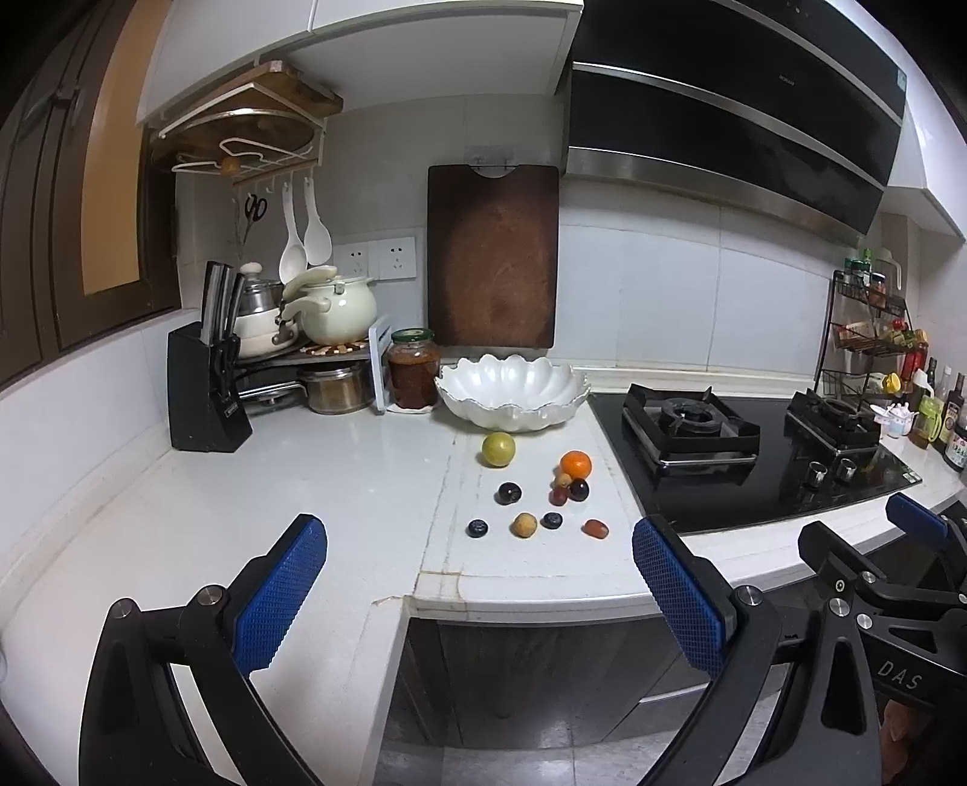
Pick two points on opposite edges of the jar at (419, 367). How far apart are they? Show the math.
Actual span ~ 9.6 cm
Opposite edges: (389, 373), (439, 364)
Span in the image = sqrt((439 - 389)**2 + (373 - 364)**2) = 51 px
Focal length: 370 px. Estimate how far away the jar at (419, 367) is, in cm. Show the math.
Distance = focal length * actual span / span in the image = 370 * 9.6 / 51 = 69.6 cm
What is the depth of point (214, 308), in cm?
46.1
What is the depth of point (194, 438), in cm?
54.1
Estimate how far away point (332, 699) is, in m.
0.208
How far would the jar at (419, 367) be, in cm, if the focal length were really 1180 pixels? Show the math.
Distance = focal length * actual span / span in the image = 1180 * 9.6 / 51 = 222.1 cm
